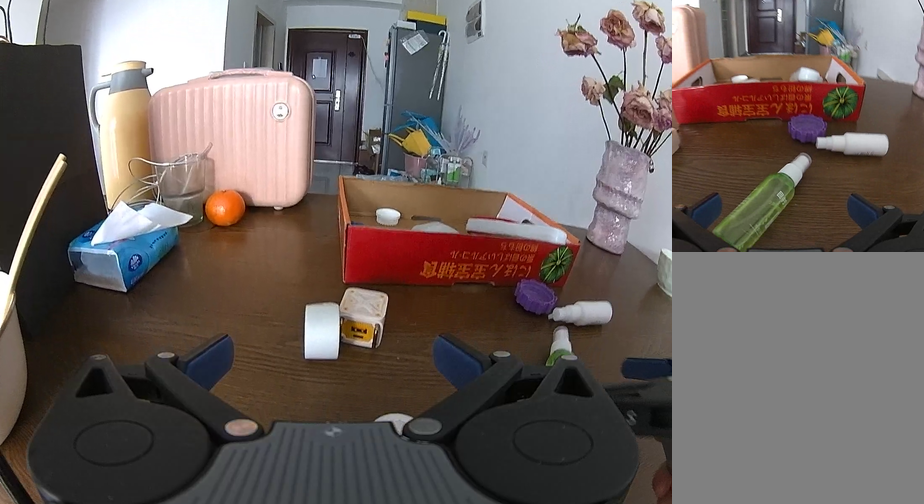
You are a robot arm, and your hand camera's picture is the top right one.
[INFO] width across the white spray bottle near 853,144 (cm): 2.9
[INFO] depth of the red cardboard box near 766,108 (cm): 30.6
